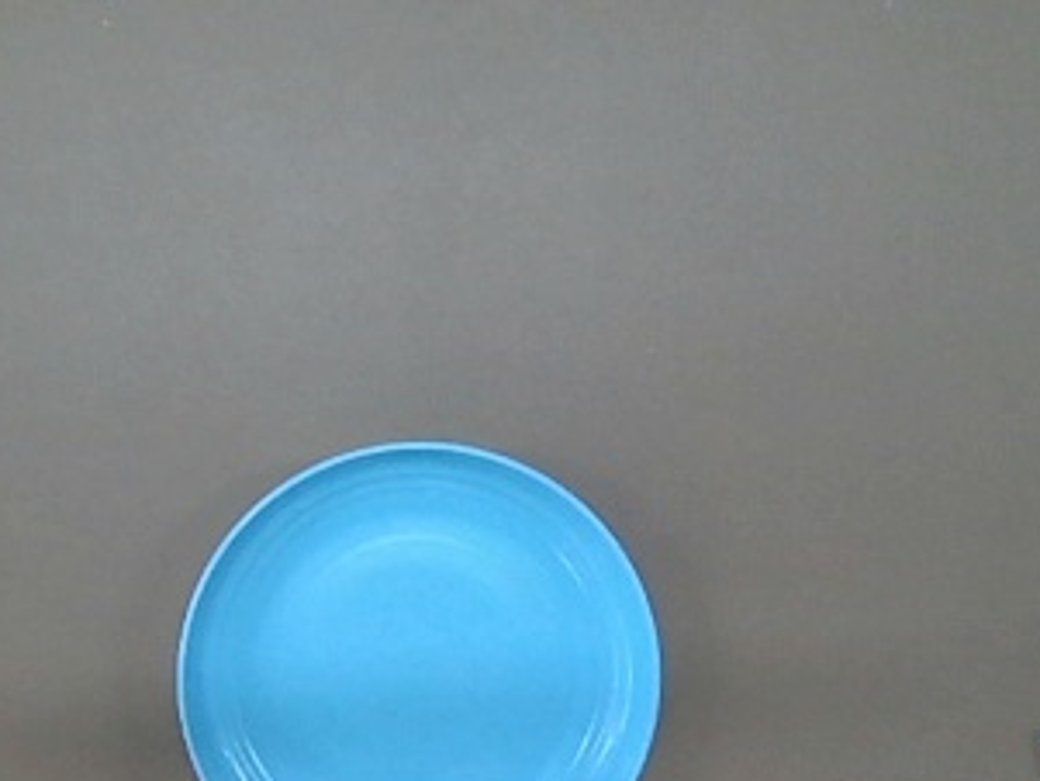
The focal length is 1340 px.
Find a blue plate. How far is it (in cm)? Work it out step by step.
Location: (423, 630)
Opposite edges: (181, 679), (658, 679)
Span in the image = 658 - 181 = 477 px
True span: about 19.5 cm
Distance = focal length * true span / span in the image = 1340 * 19.5 / 477 = 54.8 cm
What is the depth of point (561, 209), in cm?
54.9
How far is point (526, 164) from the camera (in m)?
0.547
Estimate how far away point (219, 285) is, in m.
0.553
